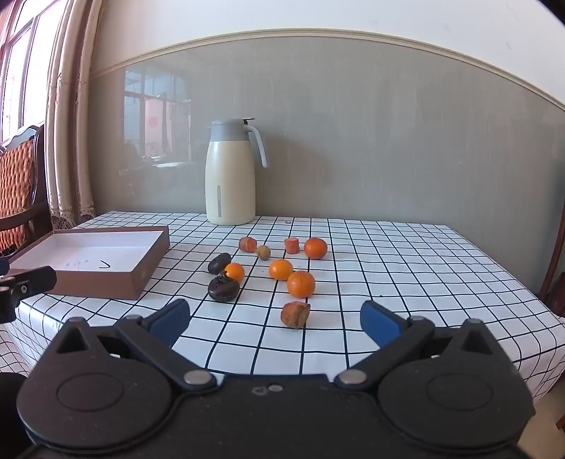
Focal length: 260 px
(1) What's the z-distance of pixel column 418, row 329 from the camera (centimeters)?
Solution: about 7.7cm
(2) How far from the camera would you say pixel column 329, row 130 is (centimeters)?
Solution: about 68.2cm
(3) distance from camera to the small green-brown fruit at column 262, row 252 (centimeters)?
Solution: about 47.6cm
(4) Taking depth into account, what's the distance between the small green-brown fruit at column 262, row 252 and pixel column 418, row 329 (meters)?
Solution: about 0.406m
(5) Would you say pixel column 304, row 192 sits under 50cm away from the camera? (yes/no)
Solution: no
